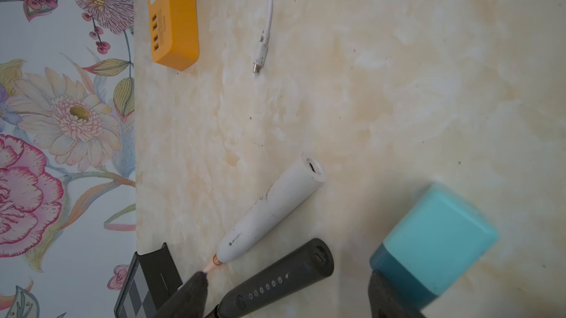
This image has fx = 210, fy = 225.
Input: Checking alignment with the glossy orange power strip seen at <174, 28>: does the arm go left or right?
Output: left
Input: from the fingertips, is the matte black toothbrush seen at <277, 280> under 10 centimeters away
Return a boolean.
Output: True
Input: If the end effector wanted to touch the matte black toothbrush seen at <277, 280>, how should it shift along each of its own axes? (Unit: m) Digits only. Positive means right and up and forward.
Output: [-0.008, -0.051, 0.038]
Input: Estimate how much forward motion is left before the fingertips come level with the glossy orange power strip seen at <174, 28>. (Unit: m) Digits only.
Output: 0.193
